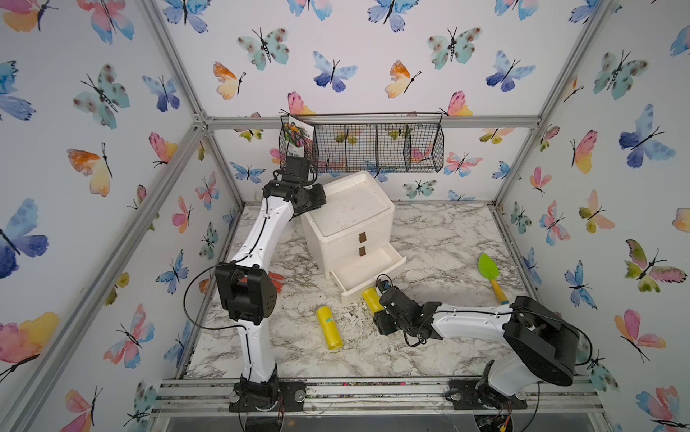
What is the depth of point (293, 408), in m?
0.730
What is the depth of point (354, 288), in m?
0.885
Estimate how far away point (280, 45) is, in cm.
79.9
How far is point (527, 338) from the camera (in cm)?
44.5
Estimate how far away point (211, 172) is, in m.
1.061
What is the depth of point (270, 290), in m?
0.544
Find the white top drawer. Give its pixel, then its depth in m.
(362, 235), 0.855 m
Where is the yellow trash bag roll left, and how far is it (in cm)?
(334, 341), 81.3 cm
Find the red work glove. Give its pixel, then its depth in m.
(277, 279), 0.992 m
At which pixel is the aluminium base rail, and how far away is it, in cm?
(168, 398), 76.1 cm
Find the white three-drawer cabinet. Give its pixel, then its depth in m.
(350, 235), 0.824 m
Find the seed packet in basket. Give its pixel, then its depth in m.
(297, 133), 0.897 m
